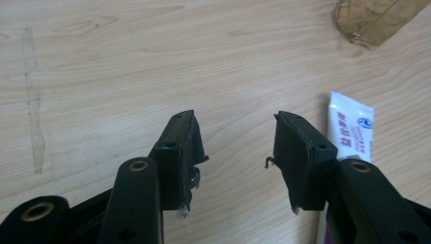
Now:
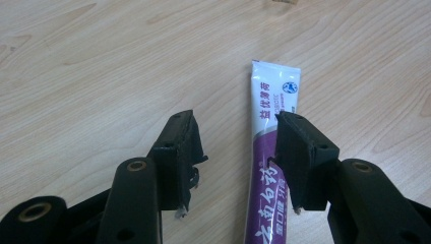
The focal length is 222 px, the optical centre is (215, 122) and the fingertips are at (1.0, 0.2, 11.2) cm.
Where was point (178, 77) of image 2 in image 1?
[254, 89]
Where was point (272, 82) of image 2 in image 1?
[348, 115]
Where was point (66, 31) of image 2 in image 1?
[152, 22]
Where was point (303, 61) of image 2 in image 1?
[374, 103]
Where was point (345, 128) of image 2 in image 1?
[415, 176]
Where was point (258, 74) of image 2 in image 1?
[335, 104]
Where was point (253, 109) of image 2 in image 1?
[332, 134]
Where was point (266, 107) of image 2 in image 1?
[346, 135]
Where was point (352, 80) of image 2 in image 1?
[420, 132]
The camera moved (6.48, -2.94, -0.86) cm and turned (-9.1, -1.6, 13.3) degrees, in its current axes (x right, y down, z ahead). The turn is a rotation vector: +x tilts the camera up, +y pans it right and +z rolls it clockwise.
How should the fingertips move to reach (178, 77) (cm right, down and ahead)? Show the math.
Match in image 1: (254, 89)
Lens distortion: small
With the camera's turn undone = (254, 89) rotated by (9.1, 1.6, -13.3) degrees = (249, 42)
Shift in x = 249 − 178 = 71 px
Pixels from centre = 249 − 215 = 34 px
Depth = (focal length × move right − pixels from centre × move ahead) ÷ shift = (222 × 6.48 − 34 × (-0.86)) ÷ 71 = (1438.56 − (-29.24)) ÷ 71 = 1467.8 ÷ 71 = 20.7 cm
Right of the camera = (x − centre x) × depth ÷ focal length = (178 − 215) × 20.7 ÷ 222 = -3.4 cm
Down from the camera = (y − centre y) × depth ÷ focal length = (77 − 122) × 20.7 ÷ 222 = -4.2 cm
From the fingertips = (right, down, depth) − fingertips = (-3.4, -4.2, 20.7) − (1.0, 0.2, 11.2) = (-4.4, -4.4, 9.5) cm
Would the fingertips close on that exact spot? no
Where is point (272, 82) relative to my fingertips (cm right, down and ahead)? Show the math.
Match in image 1: (348, 115)
Lens distortion: small
With the camera's turn undone = (348, 115) rotated by (9.1, 1.6, -13.3) degrees = (351, 46)
Shift in x = 351 − 272 = 79 px
Pixels from centre = 351 − 215 = 136 px
Depth = (focal length × move right − pixels from centre × move ahead) ÷ shift = (222 × 6.48 − 136 × (-0.86)) ÷ 79 = (1438.56 − (-116.96)) ÷ 79 = 1555.52 ÷ 79 = 19.7 cm
Right of the camera = (x − centre x) × depth ÷ focal length = (272 − 215) × 19.7 ÷ 222 = 5.1 cm
Down from the camera = (y − centre y) × depth ÷ focal length = (82 − 122) × 19.7 ÷ 222 = -3.5 cm
From the fingertips = (right, down, depth) − fingertips = (5.1, -3.5, 19.7) − (1.0, 0.2, 11.2) = (4.1, -3.7, 8.5) cm
Would the fingertips close on that exact spot? no
